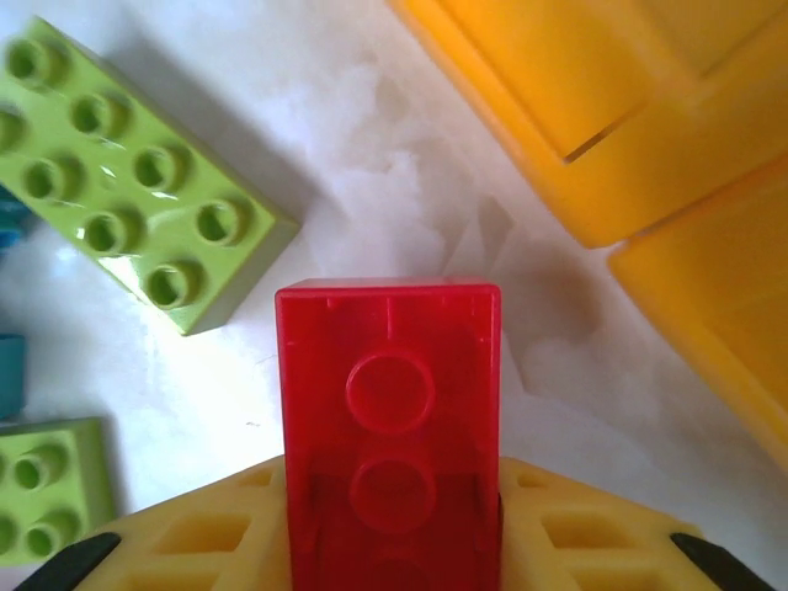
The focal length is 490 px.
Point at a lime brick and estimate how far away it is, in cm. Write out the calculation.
Pixel: (124, 172)
Endpoints: (69, 240), (166, 122)
Size in pixels = sqrt((166 - 69)^2 + (240 - 122)^2) = 153 px
True size: about 3.1 cm
Distance = focal length * true size / size in pixels = 490 * 3.1 / 153 = 9.9 cm
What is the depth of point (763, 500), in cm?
11.2
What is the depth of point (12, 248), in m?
0.119
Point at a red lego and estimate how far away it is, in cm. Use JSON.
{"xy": [390, 394], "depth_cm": 7.4}
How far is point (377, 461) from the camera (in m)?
0.074
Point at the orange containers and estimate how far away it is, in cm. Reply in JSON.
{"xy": [616, 137], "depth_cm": 6.9}
